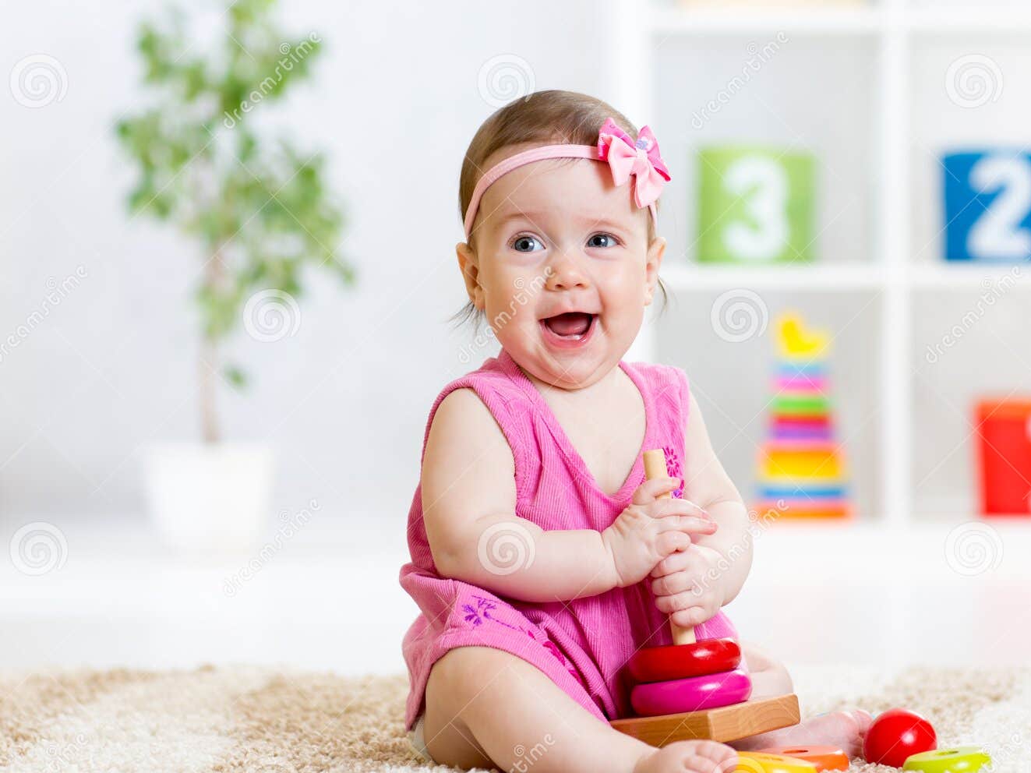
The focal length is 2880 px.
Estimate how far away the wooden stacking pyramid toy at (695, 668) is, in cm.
225.7
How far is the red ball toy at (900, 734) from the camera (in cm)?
232.2
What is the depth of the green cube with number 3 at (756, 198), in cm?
396.3
